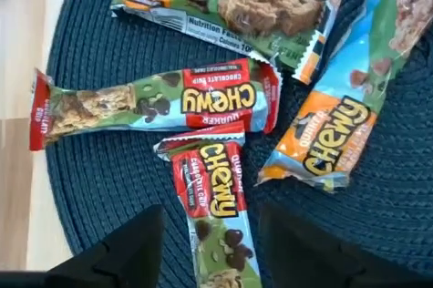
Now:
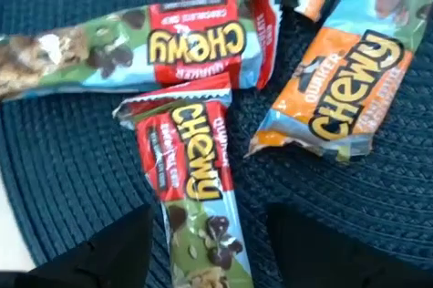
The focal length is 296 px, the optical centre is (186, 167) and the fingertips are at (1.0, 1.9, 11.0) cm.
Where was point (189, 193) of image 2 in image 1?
[213, 211]
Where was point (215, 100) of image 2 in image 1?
[233, 141]
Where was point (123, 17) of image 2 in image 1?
[164, 78]
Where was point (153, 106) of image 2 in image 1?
[185, 144]
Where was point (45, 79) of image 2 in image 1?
[102, 122]
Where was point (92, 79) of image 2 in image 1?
[138, 123]
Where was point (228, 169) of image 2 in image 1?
[242, 193]
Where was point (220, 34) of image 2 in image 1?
[236, 92]
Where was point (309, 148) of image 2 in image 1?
[303, 180]
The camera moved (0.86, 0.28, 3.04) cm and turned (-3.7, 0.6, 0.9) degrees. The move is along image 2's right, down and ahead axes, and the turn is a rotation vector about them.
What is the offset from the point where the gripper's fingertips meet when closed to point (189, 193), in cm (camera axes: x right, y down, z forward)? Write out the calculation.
In image 1: (213, 211)
Lens distortion: small
With the camera's turn undone = (213, 211) rotated by (3.7, -0.6, -0.9) degrees = (210, 191)
Shift in x = 210 - 189 = 21 px
Pixels from centre = 210 - 186 = 24 px
Depth = (focal length * move right - pixels from centre * move ahead) / shift = (296 * 0.86 - 24 * 3.04) / 21 = (254.56 - 72.96) / 21 = 181.6 / 21 = 8.6 cm
Right of the camera = (x - centre x) * depth / focal length = (189 - 186) * 8.6 / 296 = 0.1 cm
Down from the camera = (y - centre y) * depth / focal length = (193 - 167) * 8.6 / 296 = 0.8 cm
Offset = (right, down, depth) - fingertips = (0.1, 0.8, 8.6) - (1.0, 1.9, 11.0) = (-0.9, -1.1, -2.4) cm
Would the fingertips close on that exact spot? no
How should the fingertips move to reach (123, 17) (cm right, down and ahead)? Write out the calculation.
In image 1: (164, 78)
Lens distortion: small
With the camera's turn undone = (164, 78) rotated by (3.7, -0.6, -0.9) degrees = (159, 57)
Shift in y = 57 - 17 = 40 px
Pixels from centre = 57 - 167 = -110 px
Depth = (focal length * move down - pixels from centre * move ahead) / shift = (296 * 0.28 - (-110) * 3.04) / 40 = (82.88 - (-334.4)) / 40 = 417.28 / 40 = 10.4 cm
Right of the camera = (x - centre x) * depth / focal length = (123 - 186) * 10.4 / 296 = -2.2 cm
Down from the camera = (y - centre y) * depth / focal length = (17 - 167) * 10.4 / 296 = -5.3 cm
Offset = (right, down, depth) - fingertips = (-2.2, -5.3, 10.4) - (1.0, 1.9, 11.0) = (-3.2, -7.2, -0.6) cm
Would the fingertips close on that exact spot? no
